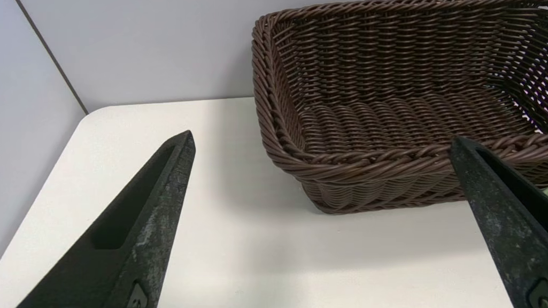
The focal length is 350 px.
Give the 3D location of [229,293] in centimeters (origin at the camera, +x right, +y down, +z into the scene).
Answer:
(-3.2, 10.1, 25.2)

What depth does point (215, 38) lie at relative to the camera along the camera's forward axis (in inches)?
14.28

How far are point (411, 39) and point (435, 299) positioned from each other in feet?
0.782

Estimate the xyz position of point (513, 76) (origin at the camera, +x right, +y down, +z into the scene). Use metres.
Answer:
(0.251, -0.081, 0.343)

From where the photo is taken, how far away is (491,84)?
0.364m

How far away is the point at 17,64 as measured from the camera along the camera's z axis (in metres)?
0.334

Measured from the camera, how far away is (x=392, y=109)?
14.06 inches

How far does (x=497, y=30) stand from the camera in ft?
1.085

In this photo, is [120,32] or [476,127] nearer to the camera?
[476,127]

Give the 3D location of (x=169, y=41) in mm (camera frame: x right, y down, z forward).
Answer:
(-108, -117, 366)

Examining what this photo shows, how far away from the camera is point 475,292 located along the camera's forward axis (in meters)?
0.234

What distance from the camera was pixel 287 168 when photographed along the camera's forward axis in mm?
203

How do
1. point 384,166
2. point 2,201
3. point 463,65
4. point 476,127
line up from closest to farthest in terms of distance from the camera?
point 384,166 → point 2,201 → point 476,127 → point 463,65

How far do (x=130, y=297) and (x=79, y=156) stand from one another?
34.5cm

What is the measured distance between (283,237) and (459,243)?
0.458 feet

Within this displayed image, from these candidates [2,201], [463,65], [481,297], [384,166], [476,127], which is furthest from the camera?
[463,65]

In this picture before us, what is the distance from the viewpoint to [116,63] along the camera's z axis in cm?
38.6

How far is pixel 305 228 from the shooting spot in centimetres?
28.5

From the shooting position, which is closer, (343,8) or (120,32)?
(343,8)

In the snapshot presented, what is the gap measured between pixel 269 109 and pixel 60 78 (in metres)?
0.287

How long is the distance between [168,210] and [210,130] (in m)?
0.292

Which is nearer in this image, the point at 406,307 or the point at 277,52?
the point at 406,307

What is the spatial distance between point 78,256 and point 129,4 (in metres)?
0.328
